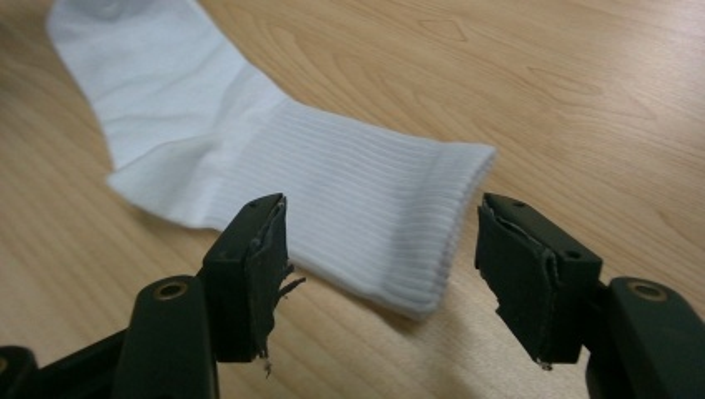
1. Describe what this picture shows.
A white sock with a ribbed cuff lies on a light wood-grain surface, with two dark, worn gripper fingers in the foreground.
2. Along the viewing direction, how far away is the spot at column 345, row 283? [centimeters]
13.6 centimetres
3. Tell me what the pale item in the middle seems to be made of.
Knitted fabric
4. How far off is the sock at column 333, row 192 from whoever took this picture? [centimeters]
15.2 centimetres
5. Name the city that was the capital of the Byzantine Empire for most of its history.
Constantinople was the capital of the Byzantine Empire for most of its history.
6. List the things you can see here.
A sock, a wood-grain surface, two gripper fingers
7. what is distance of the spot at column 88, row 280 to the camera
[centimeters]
15.3 centimetres
